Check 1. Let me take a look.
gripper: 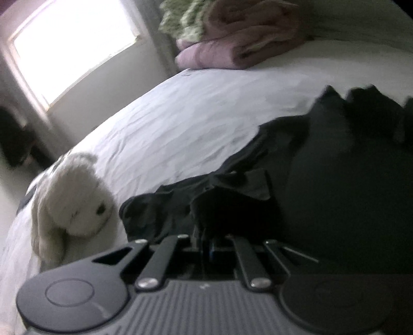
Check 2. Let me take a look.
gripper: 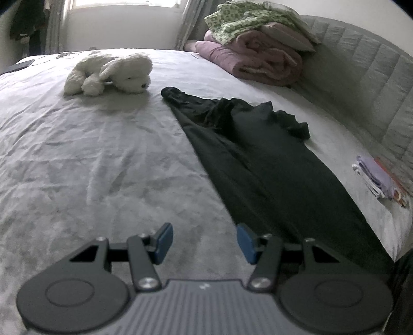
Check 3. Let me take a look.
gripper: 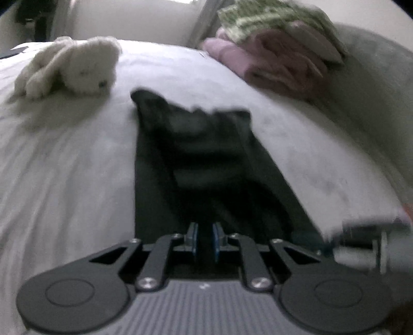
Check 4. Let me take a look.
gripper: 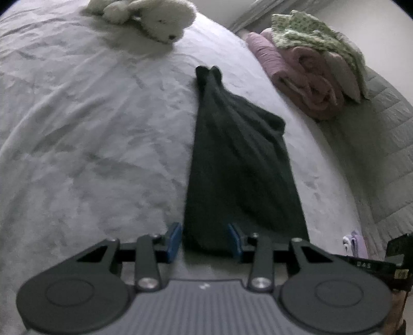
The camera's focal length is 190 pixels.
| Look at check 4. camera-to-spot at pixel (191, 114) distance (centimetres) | 26.8 |
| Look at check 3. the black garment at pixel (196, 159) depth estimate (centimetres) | 22.8 |
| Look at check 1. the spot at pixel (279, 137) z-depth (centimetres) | 24.0 |
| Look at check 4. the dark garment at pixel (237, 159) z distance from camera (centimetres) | 24.9 |
